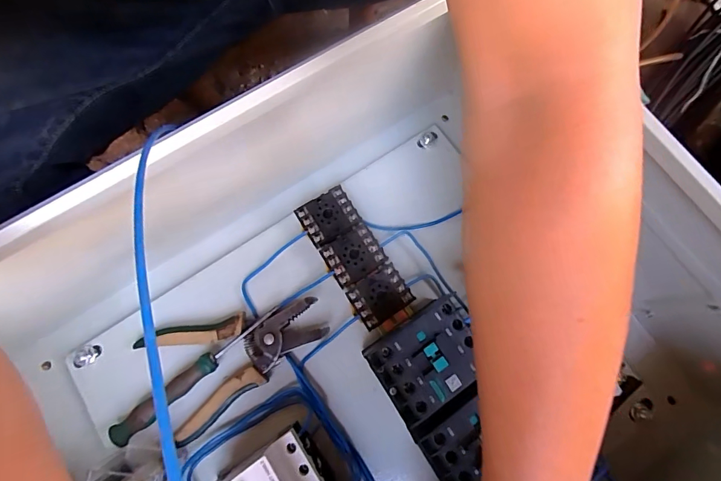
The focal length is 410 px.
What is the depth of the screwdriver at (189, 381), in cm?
34.5
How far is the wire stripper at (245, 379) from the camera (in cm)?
35.6
